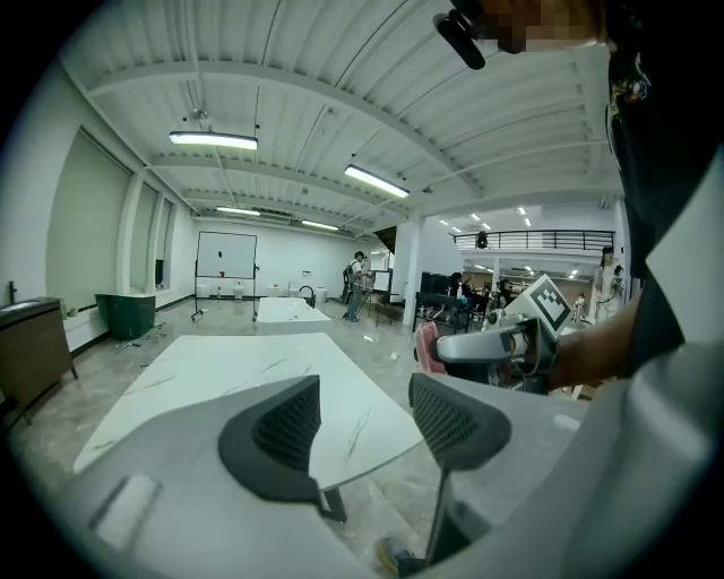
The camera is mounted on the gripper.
the table at <226, 372> distance from lens: 1.4 ft.
spatial distance pixel <467, 175> to the table at <226, 372>: 11.6 ft.
depth at pixel <467, 175>: 7.4 ft.
pixel <348, 187> depth: 10.7 ft.
measured depth of pixel <368, 369>: 6.4 ft.
pixel <233, 219> depth estimate: 13.9 ft.
deeper object, pixel <341, 165> vs pixel <428, 262>: Pixel <428, 262>.
